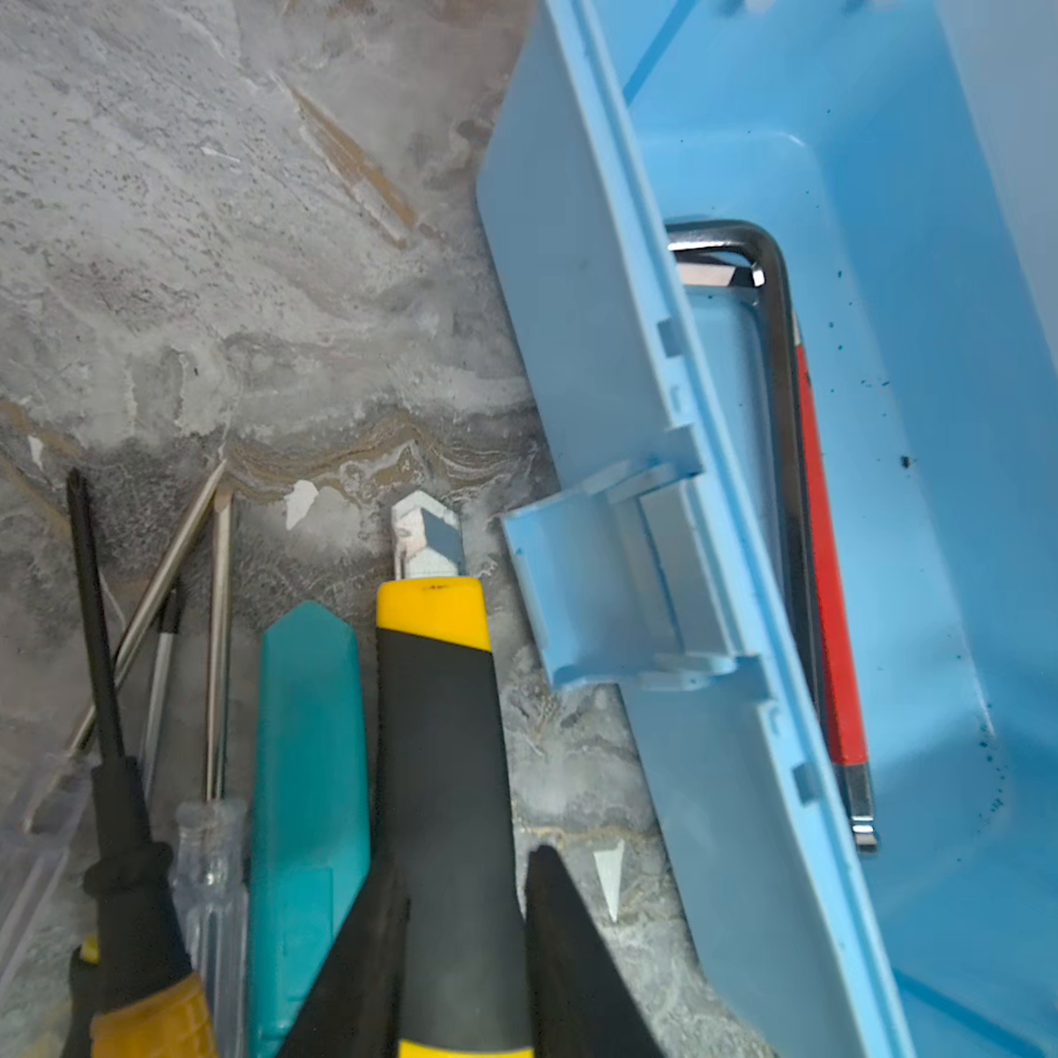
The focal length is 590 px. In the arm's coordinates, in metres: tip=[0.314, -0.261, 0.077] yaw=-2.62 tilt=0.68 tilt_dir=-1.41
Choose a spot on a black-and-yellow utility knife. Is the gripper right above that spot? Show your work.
Black-and-yellow utility knife: at (442, 733)
Where the gripper would land: (397, 806)
Gap right in the picture ~ 0.011 m
Gap up in the picture ~ 0.015 m
Picture right, in the arm's axes = (cos(yaw), sin(yaw)) = (cos(-2.62), sin(-2.62)) = (-0.867, -0.498)
Picture up, in the arm's axes = (-sin(yaw), cos(yaw)) = (0.498, -0.867)
Move = gap right * picture right + gap up * picture up = 0.011 * (-0.867, -0.498) + 0.015 * (0.498, -0.867) = (-0.002, -0.018) m
New position = tip + move = (0.314, -0.261) + (-0.002, -0.018) = (0.312, -0.279) m
Distance to move = sqrt((-0.002)**2 + (-0.018)**2) = 0.018 m
Lined up (within 0.02 m)? 0.018 < 0.02, so yes
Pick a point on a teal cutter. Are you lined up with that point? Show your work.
Teal cutter: at (309, 779)
Where the gripper would land: (397, 806)
Gap right in the picture ~ -0.021 m
Gap up in the picture ~ 0.006 m
Picture right, in the arm's axes = (cos(yaw), sin(yaw)) = (cos(-2.62), sin(-2.62)) = (-0.867, -0.498)
Picture up, in the arm's axes = (-sin(yaw), cos(yaw)) = (0.498, -0.867)
Move = gap right * picture right + gap up * picture up = -0.021 * (-0.867, -0.498) + 0.006 * (0.498, -0.867) = (0.021, 0.005) m
New position = tip + move = (0.314, -0.261) + (0.021, 0.005) = (0.335, -0.256) m
Distance to move = sqrt(0.021**2 + 0.005**2) = 0.022 m
Lined up (within 0.02 m)? 0.022 >= 0.02, so no
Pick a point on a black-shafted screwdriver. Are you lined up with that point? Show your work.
Black-shafted screwdriver: at (111, 733)
Where the gripper would land: (397, 806)
Gap right in the picture ~ -0.063 m
Gap up in the picture ~ 0.019 m
Picture right, in the arm's axes = (cos(yaw), sin(yaw)) = (cos(-2.62), sin(-2.62)) = (-0.867, -0.498)
Picture up, in the arm's axes = (-sin(yaw), cos(yaw)) = (0.498, -0.867)
Move = gap right * picture right + gap up * picture up = -0.063 * (-0.867, -0.498) + 0.019 * (0.498, -0.867) = (0.064, 0.015) m
New position = tip + move = (0.314, -0.261) + (0.064, 0.015) = (0.378, -0.246) m
Distance to move = sqrt(0.064**2 + 0.015**2) = 0.066 m
Lined up (within 0.02 m)? 0.066 >= 0.02, so no
